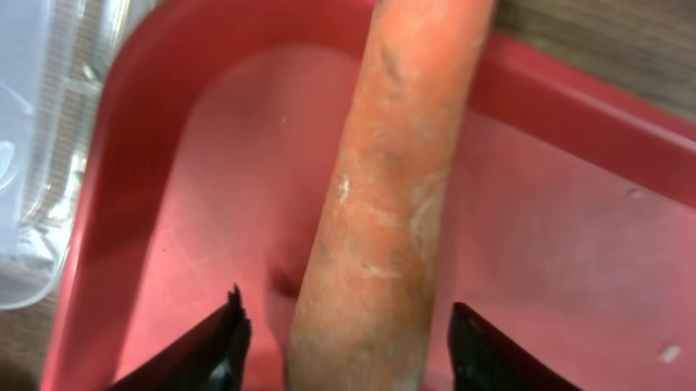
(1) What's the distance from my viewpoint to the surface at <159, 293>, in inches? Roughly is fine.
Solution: 5 in.
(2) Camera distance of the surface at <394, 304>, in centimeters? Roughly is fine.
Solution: 8 cm.
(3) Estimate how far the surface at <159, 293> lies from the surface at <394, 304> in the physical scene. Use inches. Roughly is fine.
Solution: 3 in.
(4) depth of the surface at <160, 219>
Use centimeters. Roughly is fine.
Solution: 11 cm.
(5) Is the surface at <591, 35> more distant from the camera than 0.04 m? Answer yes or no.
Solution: Yes.
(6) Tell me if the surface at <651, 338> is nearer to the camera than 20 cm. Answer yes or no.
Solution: Yes.
